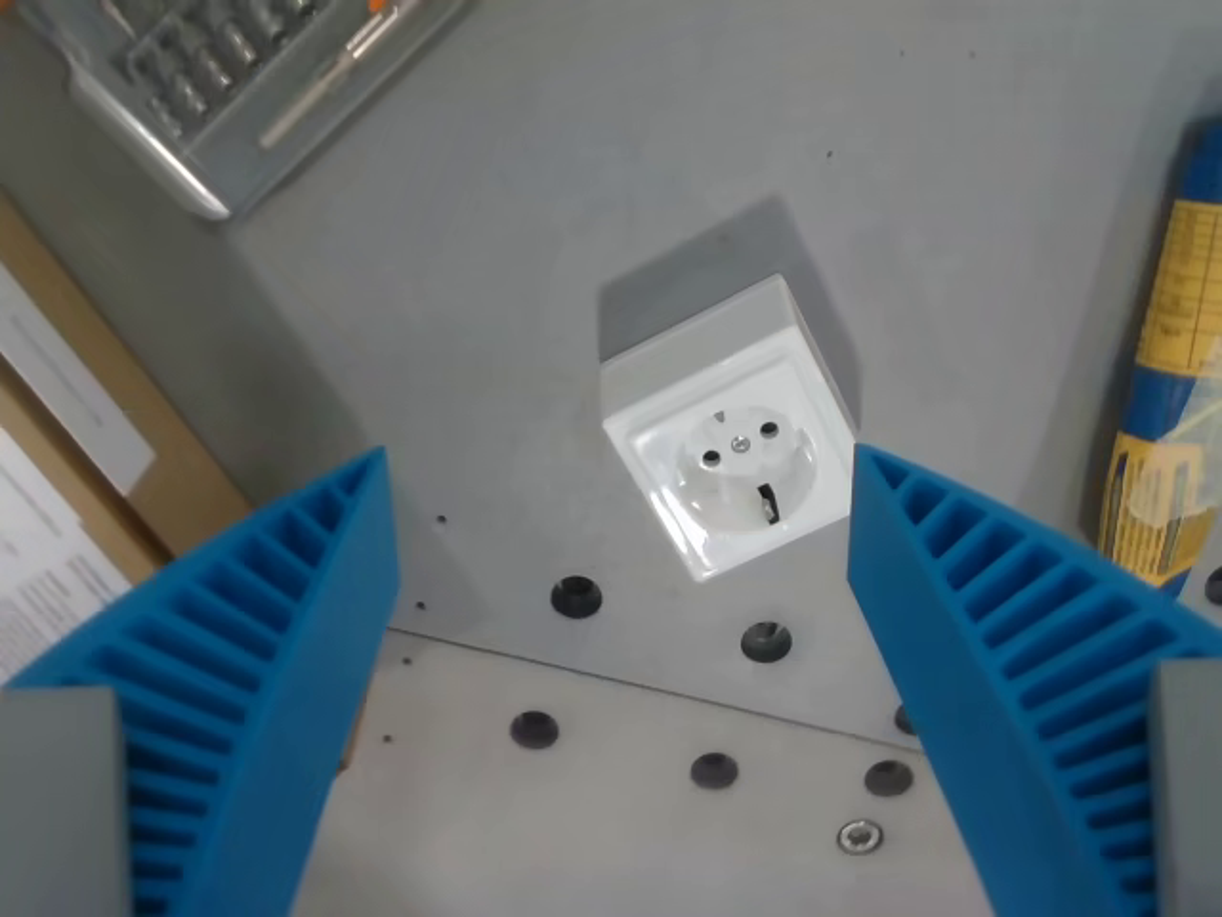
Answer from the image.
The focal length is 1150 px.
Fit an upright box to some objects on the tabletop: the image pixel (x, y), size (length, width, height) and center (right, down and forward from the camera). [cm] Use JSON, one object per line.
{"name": "white power socket", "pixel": [730, 421], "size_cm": [6.3, 6.2, 5.0], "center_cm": [3.8, -1.1, 34.8]}

